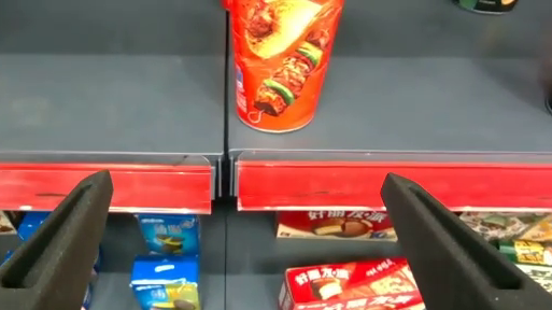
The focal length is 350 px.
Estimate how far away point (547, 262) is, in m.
0.468
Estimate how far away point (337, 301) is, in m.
0.493
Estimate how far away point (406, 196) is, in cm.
10.9
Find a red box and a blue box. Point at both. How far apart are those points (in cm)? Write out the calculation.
Red box: pixel (339, 294), depth ≈ 49.2 cm
Blue box: pixel (165, 275), depth ≈ 49.3 cm
Offset across the image ≈ 24.7 cm
Depth offset = 49.3 - 49.2 = 0.1 cm
Straight-line distance = √(offset across the image² + depth offset²) = √(24.7² + 0.1²) = 24.7 cm
